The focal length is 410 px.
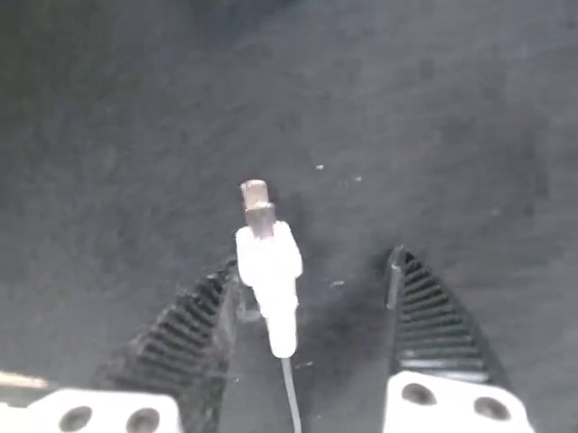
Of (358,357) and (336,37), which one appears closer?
(336,37)

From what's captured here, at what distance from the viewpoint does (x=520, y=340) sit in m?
0.138

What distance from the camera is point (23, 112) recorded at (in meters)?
0.104

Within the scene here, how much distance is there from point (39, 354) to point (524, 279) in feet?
0.517

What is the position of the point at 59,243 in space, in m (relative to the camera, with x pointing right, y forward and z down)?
(-0.065, 0.119, 0.009)

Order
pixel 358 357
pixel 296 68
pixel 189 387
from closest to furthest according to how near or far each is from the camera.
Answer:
pixel 189 387 < pixel 296 68 < pixel 358 357

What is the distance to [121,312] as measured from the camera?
0.424ft

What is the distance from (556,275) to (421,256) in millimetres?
44

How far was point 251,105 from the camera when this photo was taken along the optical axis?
0.104 metres

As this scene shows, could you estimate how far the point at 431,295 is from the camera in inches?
4.04

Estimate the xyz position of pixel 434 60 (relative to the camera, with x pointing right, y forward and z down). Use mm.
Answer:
(37, 101, -36)

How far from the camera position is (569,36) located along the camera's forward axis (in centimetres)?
9.8

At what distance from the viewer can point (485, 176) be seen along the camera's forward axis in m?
0.113

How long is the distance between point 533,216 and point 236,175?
0.086 meters

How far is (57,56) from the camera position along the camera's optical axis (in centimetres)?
9.9

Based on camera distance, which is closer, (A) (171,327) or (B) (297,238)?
(A) (171,327)

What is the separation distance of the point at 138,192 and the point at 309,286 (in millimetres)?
57

